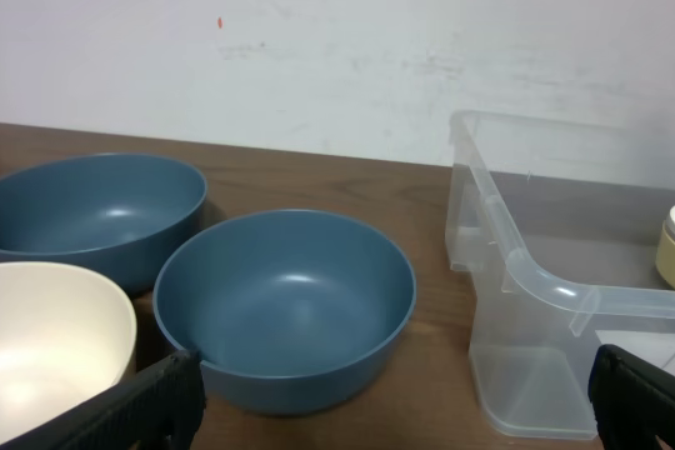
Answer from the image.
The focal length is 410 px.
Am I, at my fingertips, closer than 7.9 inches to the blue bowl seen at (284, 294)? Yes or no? No
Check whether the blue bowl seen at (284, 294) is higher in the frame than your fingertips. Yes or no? Yes
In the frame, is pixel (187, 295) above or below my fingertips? Above
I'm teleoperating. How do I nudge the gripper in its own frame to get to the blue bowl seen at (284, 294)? 3.5 inches left / 5.1 inches down / 8.3 inches forward
